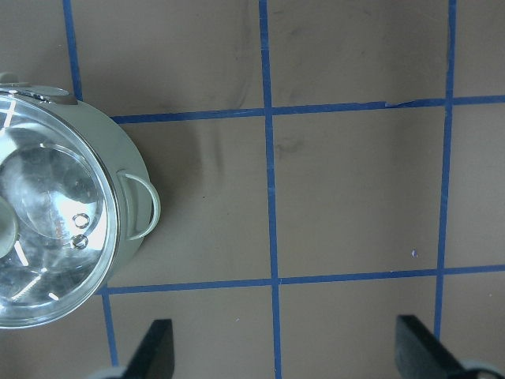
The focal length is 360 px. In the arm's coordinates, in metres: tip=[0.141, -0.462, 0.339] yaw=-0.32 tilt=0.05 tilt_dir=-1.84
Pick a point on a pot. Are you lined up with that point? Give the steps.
Pot: pixel (80, 199)
Spot straight below the gripper: (263, 196)
Offset right in the picture: about -0.220 m
Offset up in the picture: about 0.010 m
Picture right, in the arm's axes = (cos(yaw), sin(yaw)) = (cos(-0.32), sin(-0.32)) = (0.949, -0.315)
Picture up, in the arm's axes = (-sin(yaw), cos(yaw)) = (0.315, 0.949)
Move = offset right * picture right + offset up * picture up = -0.220 * (0.949, -0.315) + 0.010 * (0.315, 0.949) = (-0.206, 0.079) m
Goal = tip + move = (0.141, -0.462) + (-0.206, 0.079) = (-0.065, -0.383) m
Length of the move = sqrt((-0.206)^2 + 0.079^2) = 0.221 m
Lined up (within 0.02 m)? 0.221 >= 0.02, so no
